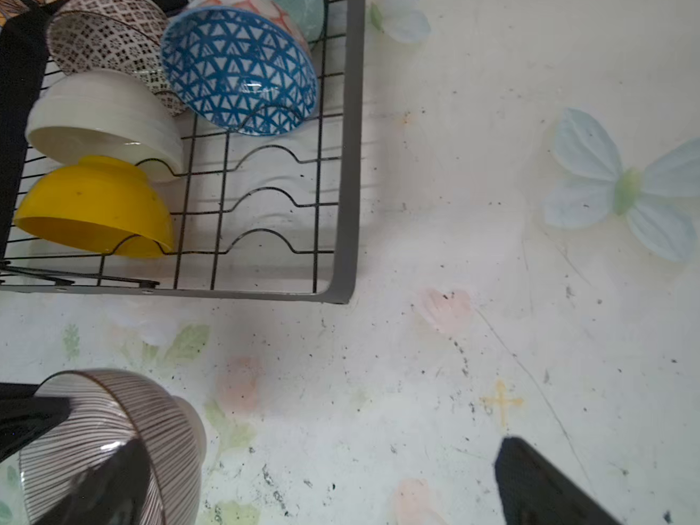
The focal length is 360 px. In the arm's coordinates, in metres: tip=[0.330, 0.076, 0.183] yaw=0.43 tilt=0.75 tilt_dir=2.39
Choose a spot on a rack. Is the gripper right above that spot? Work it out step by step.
Rack: at (348, 137)
Going straight down, the gripper lands at: (402, 381)
Offset right in the picture ≈ -0.022 m
Offset up in the picture ≈ 0.154 m
Picture right, in the arm's axes = (cos(yaw), sin(yaw)) = (cos(0.43), sin(0.43)) = (0.909, 0.417)
Picture up, in the arm's axes = (-sin(yaw), cos(yaw)) = (-0.417, 0.909)
Move = offset right * picture right + offset up * picture up = -0.022 * (0.909, 0.417) + 0.154 * (-0.417, 0.909) = (-0.084, 0.131) m
Goal = tip + move = (0.330, 0.076) + (-0.084, 0.131) = (0.246, 0.207) m
Distance to move = sqrt((-0.084)^2 + 0.131^2) = 0.156 m
Lined up (within 0.02 m)? 0.156 >= 0.02, so no
